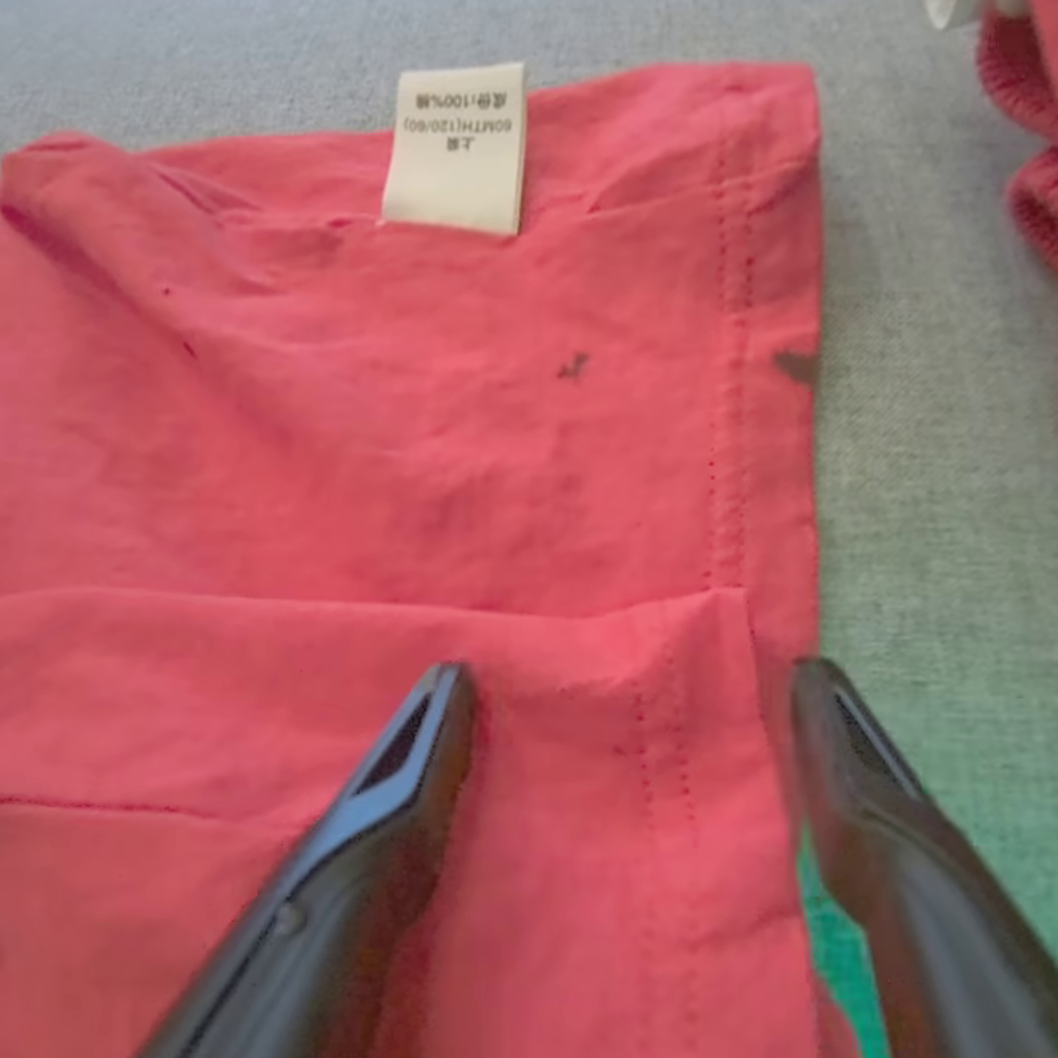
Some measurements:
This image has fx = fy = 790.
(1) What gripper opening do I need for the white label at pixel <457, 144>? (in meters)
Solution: Close to 0.026 m.
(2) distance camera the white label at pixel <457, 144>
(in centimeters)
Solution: Its depth is about 15.3 cm.
